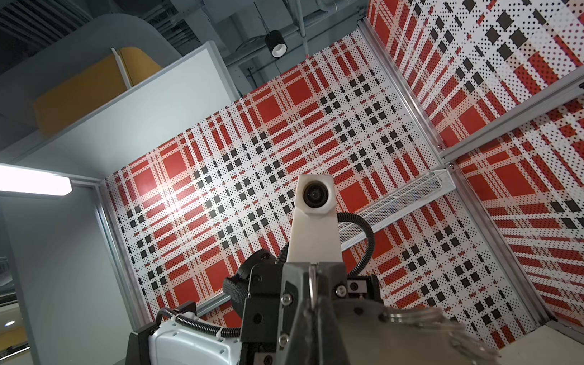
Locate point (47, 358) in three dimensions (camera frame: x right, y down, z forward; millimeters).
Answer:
(-803, 545, 885)

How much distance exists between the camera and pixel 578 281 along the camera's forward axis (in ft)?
1.482

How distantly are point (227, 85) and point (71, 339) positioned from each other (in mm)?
952

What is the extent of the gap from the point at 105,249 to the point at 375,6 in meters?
1.139

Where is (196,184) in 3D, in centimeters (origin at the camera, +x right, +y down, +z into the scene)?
(-31.4, 0.5, 83.9)

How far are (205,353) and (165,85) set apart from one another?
875 millimetres

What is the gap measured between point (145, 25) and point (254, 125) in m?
1.525

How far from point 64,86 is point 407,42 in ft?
6.500

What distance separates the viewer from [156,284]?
0.821 meters

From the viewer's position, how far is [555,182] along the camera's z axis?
399 mm

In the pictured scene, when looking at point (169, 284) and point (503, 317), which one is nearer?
point (503, 317)

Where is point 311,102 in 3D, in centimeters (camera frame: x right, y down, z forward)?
(6.9, -24.9, 79.7)

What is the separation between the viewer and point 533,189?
452 millimetres

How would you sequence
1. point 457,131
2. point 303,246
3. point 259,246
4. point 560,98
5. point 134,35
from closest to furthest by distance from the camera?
point 303,246 → point 560,98 → point 457,131 → point 259,246 → point 134,35

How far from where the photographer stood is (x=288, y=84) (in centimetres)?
82.1

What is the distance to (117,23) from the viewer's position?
1673 millimetres

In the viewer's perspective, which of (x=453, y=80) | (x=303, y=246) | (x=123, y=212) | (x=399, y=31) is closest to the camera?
(x=303, y=246)

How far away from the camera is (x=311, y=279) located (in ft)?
0.359

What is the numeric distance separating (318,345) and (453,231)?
29.93 inches

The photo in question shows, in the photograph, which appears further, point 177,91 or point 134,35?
point 134,35

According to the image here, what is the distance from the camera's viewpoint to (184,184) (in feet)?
2.779

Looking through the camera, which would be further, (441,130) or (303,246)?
(441,130)

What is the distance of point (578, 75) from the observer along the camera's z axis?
0.901ft
